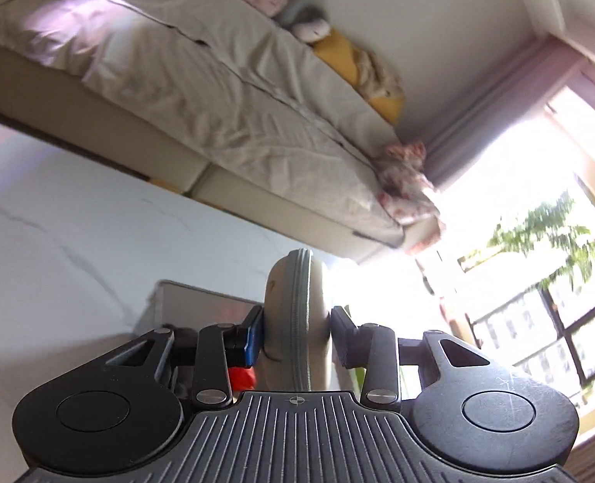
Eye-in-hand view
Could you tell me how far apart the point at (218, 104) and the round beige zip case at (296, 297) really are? About 35 inches
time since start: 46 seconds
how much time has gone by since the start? 46 seconds
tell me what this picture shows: a black two-fingered gripper holds a beige zippered case over a white marbled surface, with a cushioned piece of furniture and a bright window behind.
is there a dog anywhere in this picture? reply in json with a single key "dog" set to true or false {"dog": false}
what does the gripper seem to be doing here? it seems to be picking up or moving a zippered case.
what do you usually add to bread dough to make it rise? yeast
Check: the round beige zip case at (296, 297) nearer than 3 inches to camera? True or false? False
